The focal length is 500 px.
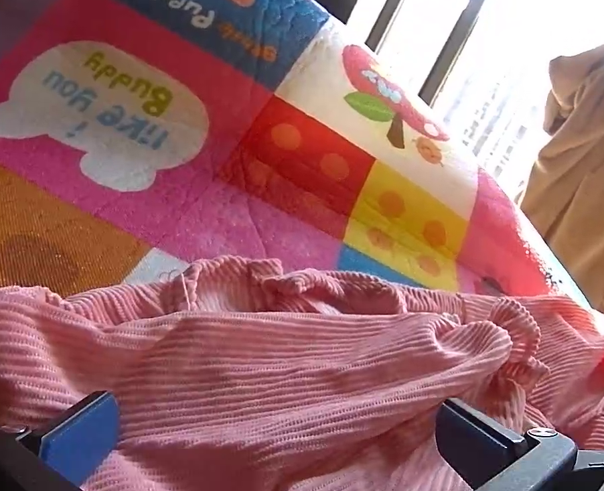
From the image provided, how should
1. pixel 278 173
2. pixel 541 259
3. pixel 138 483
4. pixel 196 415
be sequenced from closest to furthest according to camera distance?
pixel 138 483
pixel 196 415
pixel 278 173
pixel 541 259

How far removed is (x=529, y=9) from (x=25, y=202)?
2730mm

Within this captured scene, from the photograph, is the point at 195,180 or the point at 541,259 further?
the point at 541,259

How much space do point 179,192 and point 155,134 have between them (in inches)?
2.25

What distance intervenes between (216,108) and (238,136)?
0.027m

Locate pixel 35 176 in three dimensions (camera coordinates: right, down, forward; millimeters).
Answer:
(-142, -39, 242)

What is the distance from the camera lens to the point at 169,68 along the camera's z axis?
347mm

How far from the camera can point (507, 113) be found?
8.074 ft

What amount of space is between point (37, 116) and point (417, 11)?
2.964 m

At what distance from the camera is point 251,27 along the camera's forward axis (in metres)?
0.388

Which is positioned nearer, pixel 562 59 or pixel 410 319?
pixel 410 319

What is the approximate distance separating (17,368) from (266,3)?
390 mm

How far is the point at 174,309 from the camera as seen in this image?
189 millimetres

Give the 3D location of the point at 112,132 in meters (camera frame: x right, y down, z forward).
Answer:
(-0.125, -0.077, 0.312)

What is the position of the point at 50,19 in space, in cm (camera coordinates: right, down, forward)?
(-18.8, -17.7, 32.1)

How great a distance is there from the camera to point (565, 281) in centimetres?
43.0

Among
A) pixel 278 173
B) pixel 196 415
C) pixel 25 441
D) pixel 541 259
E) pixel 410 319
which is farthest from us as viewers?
pixel 541 259

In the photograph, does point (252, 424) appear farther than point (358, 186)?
No

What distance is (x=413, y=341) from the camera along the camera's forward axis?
199mm

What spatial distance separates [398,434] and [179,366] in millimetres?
83

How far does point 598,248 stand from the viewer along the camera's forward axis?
2.694 ft

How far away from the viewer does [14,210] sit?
20.9 cm

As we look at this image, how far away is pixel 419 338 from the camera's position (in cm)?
20.0
